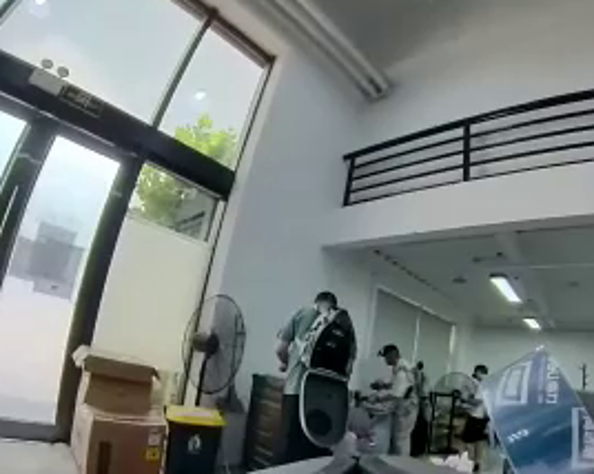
Verify: the spot at pixel [391, 47] has smaller depth from the camera than the spot at pixel [193, 142]. Reply YES or NO.
NO
Depth-wise, how much farther is the spot at pixel [127, 160] than the spot at pixel [559, 207]? Use a full sentence.
The difference in camera distance, the spot at pixel [127, 160] minus the spot at pixel [559, 207], is 0.73 m.
In this image, is the spot at pixel [384, 255] over 8.9 m away from the camera? Reply YES or NO.
NO
What's the 3D distance the spot at pixel [391, 47] to the spot at pixel [211, 286]? Use a full sentence.
Measured in 3D, the distance from the spot at pixel [391, 47] to the spot at pixel [211, 286] is 3.94 m.
